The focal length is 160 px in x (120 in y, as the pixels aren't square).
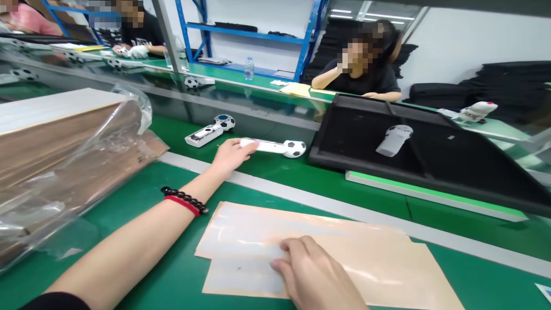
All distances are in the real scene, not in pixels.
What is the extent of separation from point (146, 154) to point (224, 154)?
0.18 m

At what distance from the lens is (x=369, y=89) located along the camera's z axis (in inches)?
45.11

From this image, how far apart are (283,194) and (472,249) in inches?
13.53

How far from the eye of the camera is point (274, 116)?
2.294ft

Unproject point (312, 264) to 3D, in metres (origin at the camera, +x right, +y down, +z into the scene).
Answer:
(0.041, 0.161, 0.173)

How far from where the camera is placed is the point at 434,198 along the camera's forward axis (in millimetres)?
377

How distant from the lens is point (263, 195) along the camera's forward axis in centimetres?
32.6

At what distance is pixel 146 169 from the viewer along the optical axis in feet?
1.18

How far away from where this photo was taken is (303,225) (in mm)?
277

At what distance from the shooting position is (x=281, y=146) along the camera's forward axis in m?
0.40

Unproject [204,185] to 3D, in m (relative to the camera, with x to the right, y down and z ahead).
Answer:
(-0.121, 0.070, 0.271)

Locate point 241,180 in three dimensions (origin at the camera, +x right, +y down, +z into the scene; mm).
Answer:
(-75, 72, 348)

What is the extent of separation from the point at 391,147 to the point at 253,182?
0.39m

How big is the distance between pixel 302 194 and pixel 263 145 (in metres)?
0.16

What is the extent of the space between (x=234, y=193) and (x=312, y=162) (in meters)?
0.21

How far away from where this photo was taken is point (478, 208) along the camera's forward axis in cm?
37.1

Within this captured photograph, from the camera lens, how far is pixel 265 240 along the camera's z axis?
0.25 meters
